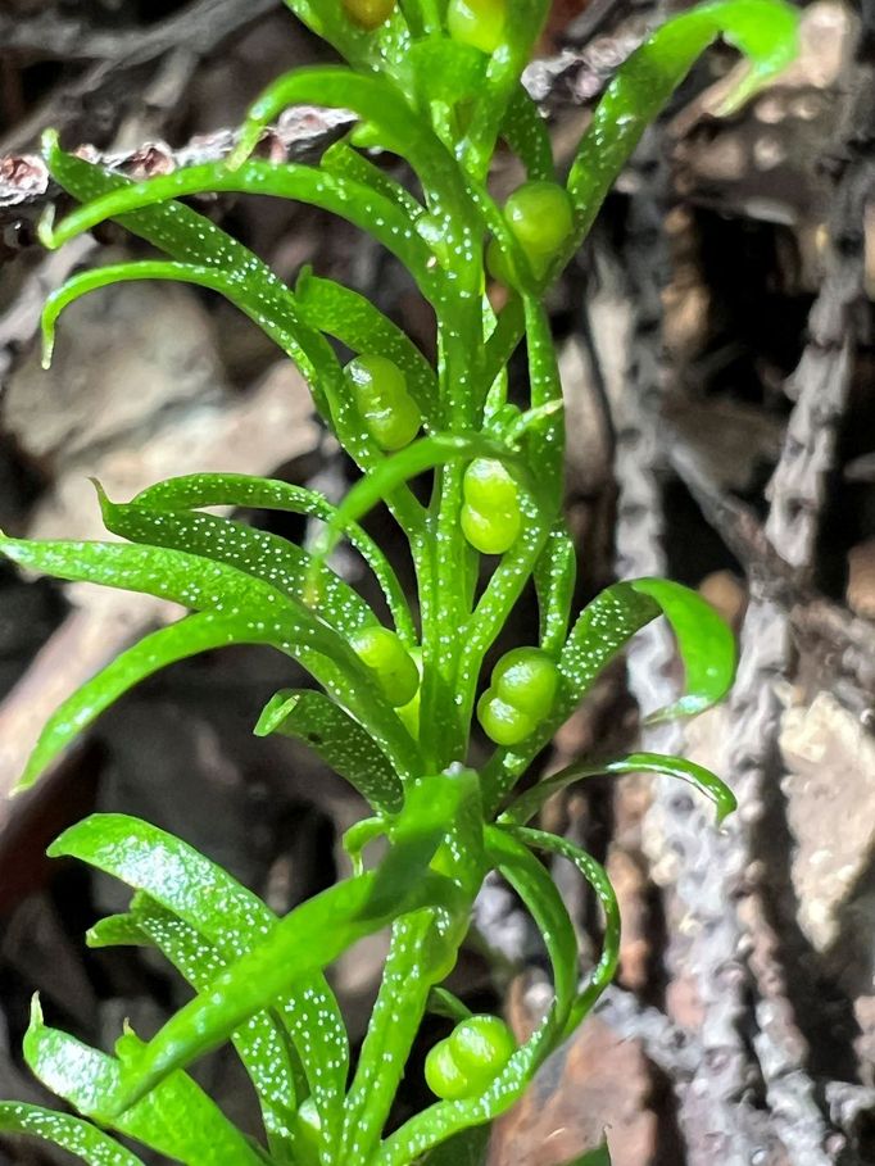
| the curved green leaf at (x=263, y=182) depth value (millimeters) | 53 |
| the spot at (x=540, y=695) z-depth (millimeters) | 58 |
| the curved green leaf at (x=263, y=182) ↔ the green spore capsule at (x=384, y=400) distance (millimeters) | 9 |
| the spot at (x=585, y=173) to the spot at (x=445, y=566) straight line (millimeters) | 15 |
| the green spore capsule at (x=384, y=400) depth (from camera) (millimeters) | 57 |
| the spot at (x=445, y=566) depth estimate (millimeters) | 59 |
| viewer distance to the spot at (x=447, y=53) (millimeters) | 52 |
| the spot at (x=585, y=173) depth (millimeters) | 57 |
